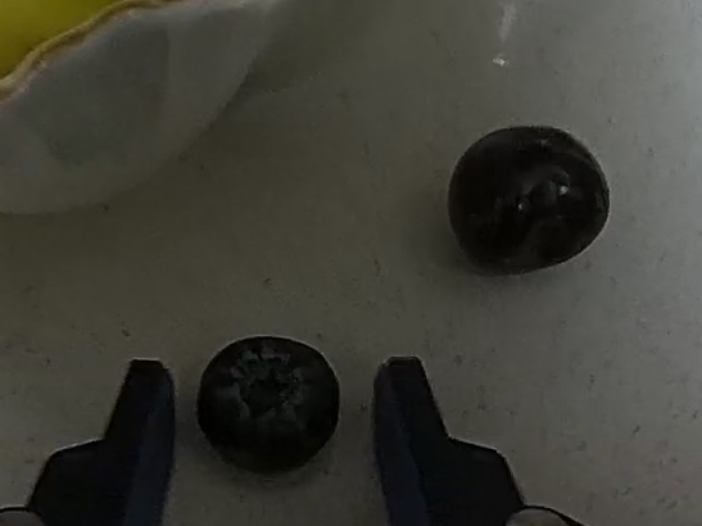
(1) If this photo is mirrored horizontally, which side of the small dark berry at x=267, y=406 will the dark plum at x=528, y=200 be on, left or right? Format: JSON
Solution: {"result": "left"}
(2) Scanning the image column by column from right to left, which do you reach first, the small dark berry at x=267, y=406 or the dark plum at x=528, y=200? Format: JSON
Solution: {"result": "the dark plum"}
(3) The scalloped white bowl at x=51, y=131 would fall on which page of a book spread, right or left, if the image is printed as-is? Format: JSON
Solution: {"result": "left"}
